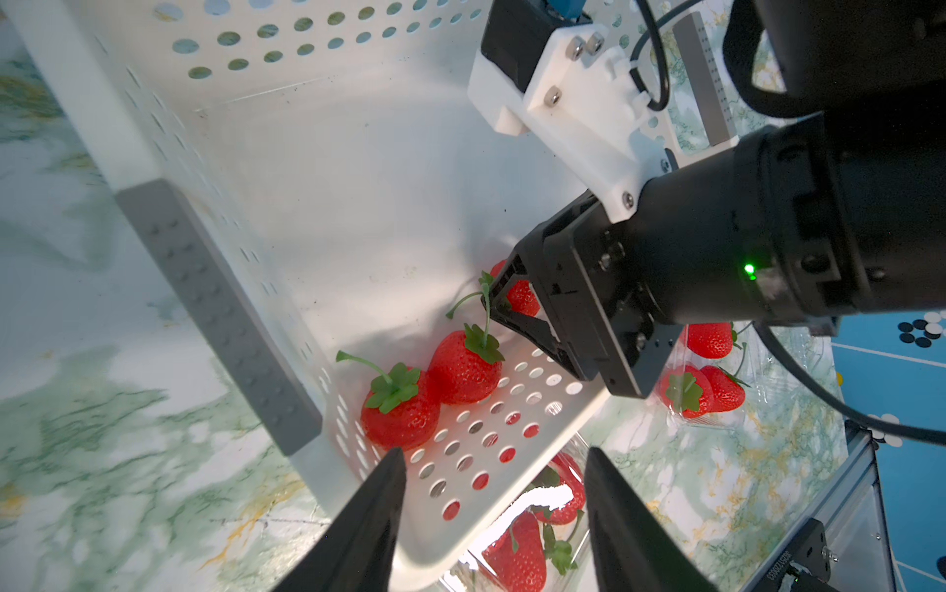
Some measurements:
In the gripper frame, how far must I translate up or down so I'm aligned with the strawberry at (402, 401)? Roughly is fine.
The up/down offset of the strawberry at (402, 401) from the tool axis, in the end effector's frame, is 4 cm down.
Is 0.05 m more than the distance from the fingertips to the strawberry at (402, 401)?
No.
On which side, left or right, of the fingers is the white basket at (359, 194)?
Confirmed: left.
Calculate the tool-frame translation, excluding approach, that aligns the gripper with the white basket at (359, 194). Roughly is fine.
It's 7 cm to the left and 4 cm up.
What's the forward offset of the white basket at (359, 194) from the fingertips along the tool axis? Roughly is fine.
13 cm.
